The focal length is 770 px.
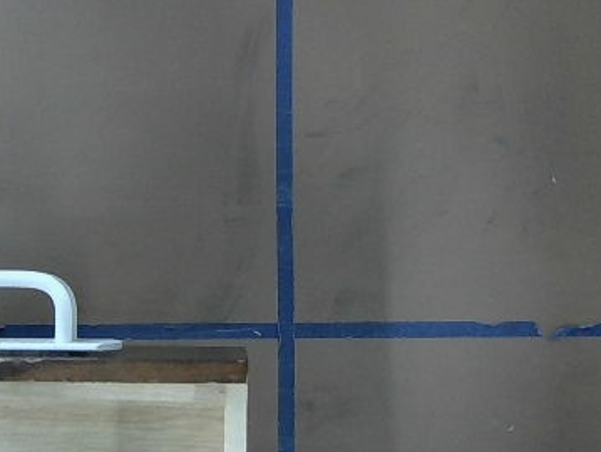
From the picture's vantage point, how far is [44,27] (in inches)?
18.14

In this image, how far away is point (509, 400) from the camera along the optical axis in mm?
494

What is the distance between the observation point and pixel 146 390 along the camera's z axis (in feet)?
1.019

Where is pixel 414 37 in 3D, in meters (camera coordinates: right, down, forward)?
(0.069, -0.115, 0.479)

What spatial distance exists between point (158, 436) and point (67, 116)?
209 mm

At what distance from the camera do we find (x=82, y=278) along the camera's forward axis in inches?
18.50

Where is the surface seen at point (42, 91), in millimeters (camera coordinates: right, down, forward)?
(-158, -83, 463)

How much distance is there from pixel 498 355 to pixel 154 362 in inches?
10.35

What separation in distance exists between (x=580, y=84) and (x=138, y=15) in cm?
27.2

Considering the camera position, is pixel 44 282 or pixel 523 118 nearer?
pixel 44 282

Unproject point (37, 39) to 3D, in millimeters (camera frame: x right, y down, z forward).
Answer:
(-160, -114, 461)

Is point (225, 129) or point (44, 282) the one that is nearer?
point (44, 282)

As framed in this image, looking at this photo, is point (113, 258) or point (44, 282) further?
point (113, 258)

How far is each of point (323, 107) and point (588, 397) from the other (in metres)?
0.244

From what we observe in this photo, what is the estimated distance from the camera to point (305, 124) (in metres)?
0.476

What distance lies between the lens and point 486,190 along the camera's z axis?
487mm

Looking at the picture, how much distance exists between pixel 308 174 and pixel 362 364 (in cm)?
12.2

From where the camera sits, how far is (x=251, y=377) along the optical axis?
18.92 inches

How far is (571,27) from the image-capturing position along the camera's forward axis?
48.6cm

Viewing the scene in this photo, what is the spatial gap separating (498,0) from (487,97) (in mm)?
59

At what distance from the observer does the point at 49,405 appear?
0.360 metres
